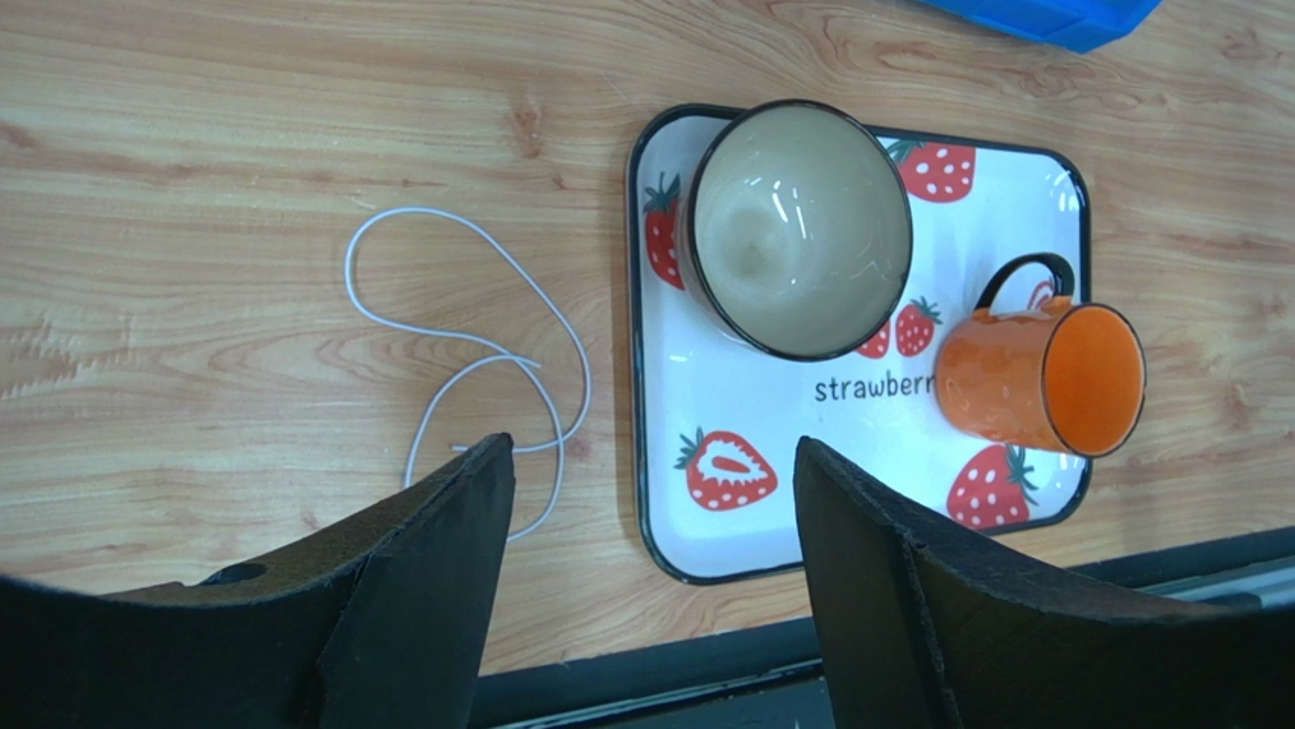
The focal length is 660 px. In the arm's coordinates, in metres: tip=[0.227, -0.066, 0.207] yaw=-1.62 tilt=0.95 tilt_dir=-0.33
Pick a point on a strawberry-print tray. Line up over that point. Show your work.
Strawberry-print tray: pixel (730, 401)
Spot straight below the gripper: (512, 409)
Error right in the image ≈ 0.125 m
Error up in the image ≈ 0.005 m
Image right, in the arm's axes = (cos(yaw), sin(yaw)) = (cos(-1.62), sin(-1.62)) = (-0.049, -0.999)
Image up, in the arm's axes = (-sin(yaw), cos(yaw)) = (0.999, -0.049)
Move = error right × image right + error up × image up = 0.125 × (-0.049, -0.999) + 0.005 × (0.999, -0.049) = (-0.001, -0.125) m
Goal = tip + move = (0.227, -0.066) + (-0.001, -0.125) = (0.226, -0.191) m
Length of the move = √((-0.001)² + (-0.125)²) = 0.125 m
Lined up before moving (within 0.02 m)? 0.125 ≥ 0.02, so no
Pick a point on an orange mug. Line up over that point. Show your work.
Orange mug: pixel (1040, 371)
Spot straight below the gripper: (512, 409)
Error right in the image ≈ 0.273 m
Error up in the image ≈ 0.024 m
Image right, in the arm's axes = (cos(yaw), sin(yaw)) = (cos(-1.62), sin(-1.62)) = (-0.049, -0.999)
Image up, in the arm's axes = (-sin(yaw), cos(yaw)) = (0.999, -0.049)
Move = error right × image right + error up × image up = 0.273 × (-0.049, -0.999) + 0.024 × (0.999, -0.049) = (0.011, -0.274) m
Goal = tip + move = (0.227, -0.066) + (0.011, -0.274) = (0.238, -0.340) m
Length of the move = √(0.011² + (-0.274)²) = 0.274 m
Lined up before moving (within 0.02 m)? 0.274 ≥ 0.02, so no
